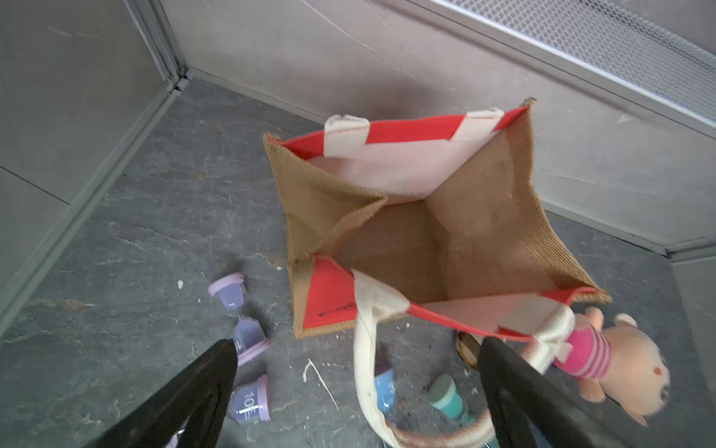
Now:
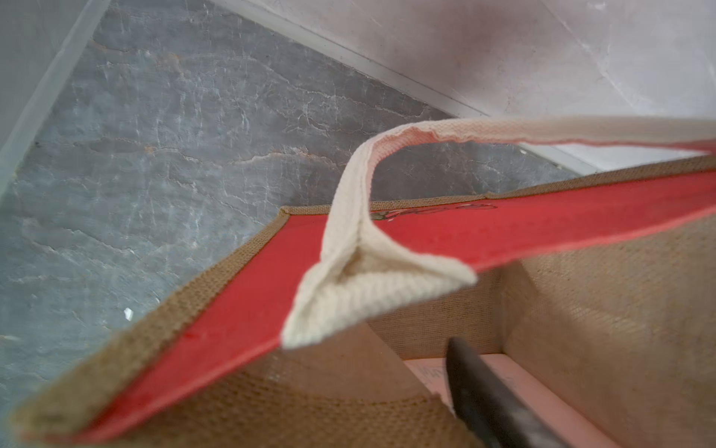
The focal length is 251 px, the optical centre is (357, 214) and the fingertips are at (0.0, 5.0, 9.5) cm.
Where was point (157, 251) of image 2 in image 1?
[203, 240]
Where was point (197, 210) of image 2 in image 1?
[232, 213]
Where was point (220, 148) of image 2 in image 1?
[248, 174]
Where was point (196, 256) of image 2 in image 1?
[230, 243]
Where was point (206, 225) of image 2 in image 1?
[238, 222]
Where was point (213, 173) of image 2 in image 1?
[243, 189]
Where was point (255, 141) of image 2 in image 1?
[270, 170]
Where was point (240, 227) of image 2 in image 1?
[261, 222]
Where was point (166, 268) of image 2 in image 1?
[210, 252]
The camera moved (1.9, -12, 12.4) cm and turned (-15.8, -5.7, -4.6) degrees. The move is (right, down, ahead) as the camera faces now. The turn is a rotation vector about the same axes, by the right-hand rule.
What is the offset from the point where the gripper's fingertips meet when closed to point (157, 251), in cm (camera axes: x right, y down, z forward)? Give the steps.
In image 1: (203, 240)
Lens distortion: small
Without the rotation = (203, 240) rotated by (15.8, 5.7, 4.6) degrees = (235, 160)
Parallax in y = 160 − 251 = -91 px
Pixels from centre = 160 − 214 = -54 px
Depth = (focal length × move down − pixels from centre × move ahead) ÷ parallax = (251 × (-12) − (-54) × 12.4) ÷ (-91) = (-3012 − (-669.6)) ÷ (-91) = -2342.4 ÷ (-91) = 25.7 cm
Right of the camera ≈ -20.5 cm
Down from the camera ≈ 3.6 cm
Offset = (right, down, depth) − fingertips = (-20.5, 3.6, 25.7) − (0.0, 5.0, 9.5) = (-20.5, -1.4, 16.2) cm
Is that point where the fingertips would close? no
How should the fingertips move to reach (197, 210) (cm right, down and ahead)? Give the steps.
In image 1: (232, 213)
Lens distortion: small
Without the rotation = (232, 213) rotated by (15.8, 5.7, 4.6) degrees = (260, 134)
Parallax in y = 134 − 210 = -76 px
Pixels from centre = 134 − 214 = -80 px
Depth = (focal length × move down − pixels from centre × move ahead) ÷ parallax = (251 × (-12) − (-80) × 12.4) ÷ (-76) = (-3012 − (-992)) ÷ (-76) = -2020 ÷ (-76) = 26.6 cm
Right of the camera = (x − centre x) × depth ÷ focal length = (197 − 357) × 26.6 ÷ 251 = -17.0 cm
Down from the camera = (y − centre y) × depth ÷ focal length = (210 − 214) × 26.6 ÷ 251 = -0.4 cm
Offset = (right, down, depth) − fingertips = (-17.0, -0.4, 26.6) − (0.0, 5.0, 9.5) = (-17.0, -5.4, 17.1) cm
Is that point where the fingertips would close? no
